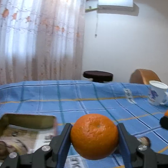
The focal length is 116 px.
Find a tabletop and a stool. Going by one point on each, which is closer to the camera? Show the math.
Tabletop: at (78, 98), depth ~ 46.2 cm
Stool: at (97, 75), depth ~ 213.8 cm
Depths: 46.2 < 213.8
Closer to the camera: tabletop
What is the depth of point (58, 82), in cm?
48.7
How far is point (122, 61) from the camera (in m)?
2.499
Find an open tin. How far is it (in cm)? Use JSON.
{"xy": [9, 137], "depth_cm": 20.7}
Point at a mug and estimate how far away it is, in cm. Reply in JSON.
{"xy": [158, 94], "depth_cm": 46.7}
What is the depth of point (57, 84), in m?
0.471
